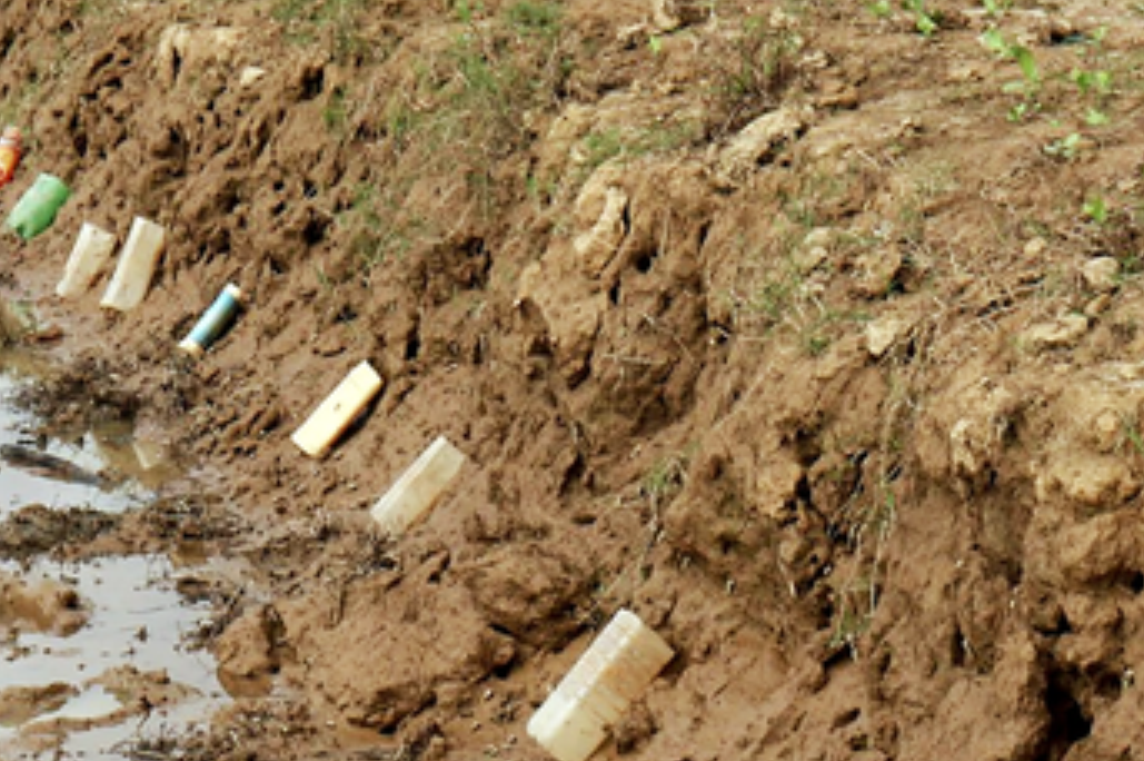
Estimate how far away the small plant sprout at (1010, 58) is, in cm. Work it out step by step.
Endpoints: (993, 28), (1031, 102)
True span ≈ 26.4 cm
Span in the image = √((1031 - 993)² + (102 - 28)²) = 83 px
Focal length ≈ 2390 px
Distance = focal length · true span / span in the image = 2390 · 26.4 / 83 = 760.2 cm
